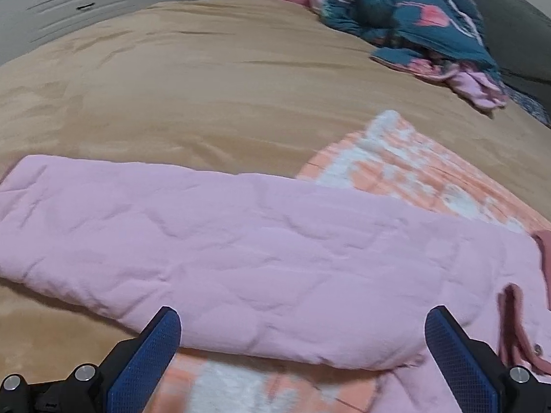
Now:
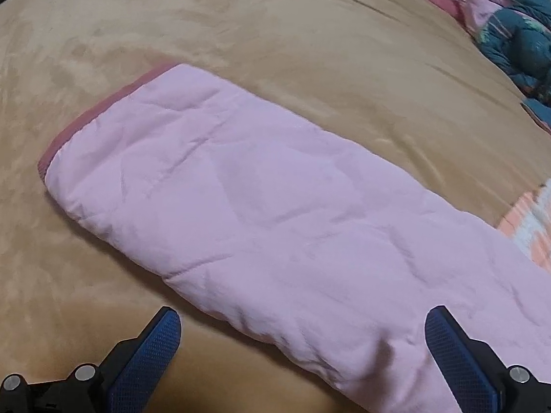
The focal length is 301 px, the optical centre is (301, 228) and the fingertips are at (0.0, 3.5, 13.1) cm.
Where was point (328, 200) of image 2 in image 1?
[103, 207]
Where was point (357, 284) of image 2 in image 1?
[114, 251]
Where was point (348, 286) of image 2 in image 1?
[107, 253]
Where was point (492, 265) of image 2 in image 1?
[261, 205]
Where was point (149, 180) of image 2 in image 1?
[12, 234]
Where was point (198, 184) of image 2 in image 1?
[34, 226]
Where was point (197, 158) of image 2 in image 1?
[35, 213]
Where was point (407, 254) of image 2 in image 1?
[160, 222]
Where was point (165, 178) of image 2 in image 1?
[20, 230]
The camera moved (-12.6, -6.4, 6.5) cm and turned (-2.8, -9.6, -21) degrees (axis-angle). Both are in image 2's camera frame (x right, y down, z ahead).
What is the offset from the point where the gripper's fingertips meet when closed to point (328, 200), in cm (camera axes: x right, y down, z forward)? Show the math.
Match in image 1: (103, 207)
Lens distortion: too large to triangulate
Depth ≈ 16.9 cm
Right of the camera = (x − centre x) × depth ÷ focal length = (328 − 301) × 16.9 ÷ 301 = 1.5 cm
Down from the camera = (y − centre y) × depth ÷ focal length = (200 − 228) × 16.9 ÷ 301 = -1.6 cm
Offset = (right, down, depth) − fingertips = (1.5, -1.6, 16.9) − (0.0, 3.5, 13.1) = (1.5, -5.1, 3.8) cm
If I closed now, would that point be between the fingertips? no
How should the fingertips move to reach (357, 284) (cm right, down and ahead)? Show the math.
Match in image 1: (114, 251)
Lens distortion: too large to triangulate
Depth ≈ 14.5 cm
Right of the camera = (x − centre x) × depth ÷ focal length = (357 − 301) × 14.5 ÷ 301 = 2.7 cm
Down from the camera = (y − centre y) × depth ÷ focal length = (284 − 228) × 14.5 ÷ 301 = 2.7 cm
Offset = (right, down, depth) − fingertips = (2.7, 2.7, 14.5) − (0.0, 3.5, 13.1) = (2.7, -0.8, 1.4) cm
If I closed now, would that point be between the fingertips? no
